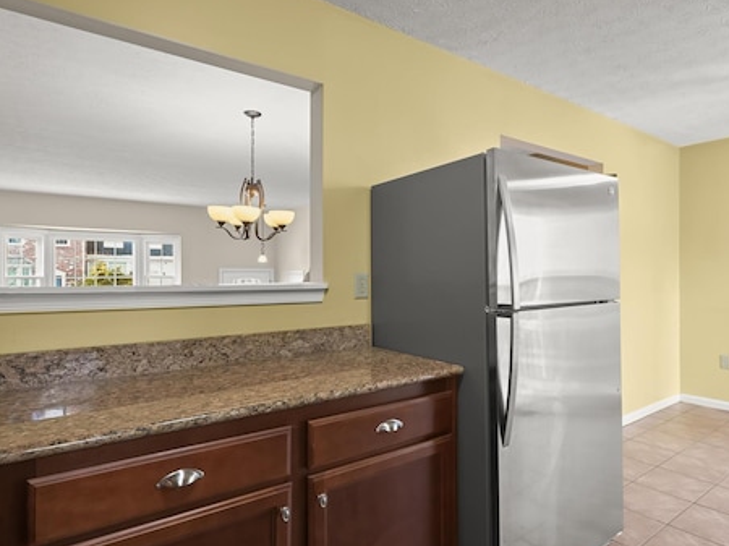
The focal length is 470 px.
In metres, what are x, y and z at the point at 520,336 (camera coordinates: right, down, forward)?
(0.55, 0.22, 1.58)

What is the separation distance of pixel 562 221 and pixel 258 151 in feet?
11.9

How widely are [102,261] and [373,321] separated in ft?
21.0

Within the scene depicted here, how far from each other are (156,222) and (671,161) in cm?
686

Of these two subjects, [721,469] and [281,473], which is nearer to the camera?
[281,473]

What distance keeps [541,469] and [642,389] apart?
2594 millimetres

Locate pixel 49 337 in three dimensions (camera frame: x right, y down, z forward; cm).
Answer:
(-97, 20, 157)

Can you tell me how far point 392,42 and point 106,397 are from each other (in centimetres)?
190

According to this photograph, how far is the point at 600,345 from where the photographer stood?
6.12 feet

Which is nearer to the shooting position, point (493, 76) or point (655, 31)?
point (655, 31)

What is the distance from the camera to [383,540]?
4.90 ft

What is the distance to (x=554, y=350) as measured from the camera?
1.69m

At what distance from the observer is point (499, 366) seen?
1549mm

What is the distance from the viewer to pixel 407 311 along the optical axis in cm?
194

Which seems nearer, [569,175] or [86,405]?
[86,405]

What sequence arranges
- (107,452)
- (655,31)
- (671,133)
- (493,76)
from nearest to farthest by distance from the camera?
(107,452), (655,31), (493,76), (671,133)

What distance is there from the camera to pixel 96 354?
1.62 m

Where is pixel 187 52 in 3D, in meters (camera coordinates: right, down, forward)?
(-0.64, -0.81, 1.81)

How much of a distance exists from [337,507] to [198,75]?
2542 millimetres

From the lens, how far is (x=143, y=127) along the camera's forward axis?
3.88 m

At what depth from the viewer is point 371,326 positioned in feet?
7.09

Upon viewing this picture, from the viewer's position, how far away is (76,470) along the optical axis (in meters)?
1.06

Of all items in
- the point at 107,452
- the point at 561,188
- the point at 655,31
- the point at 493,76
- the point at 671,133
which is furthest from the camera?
the point at 671,133
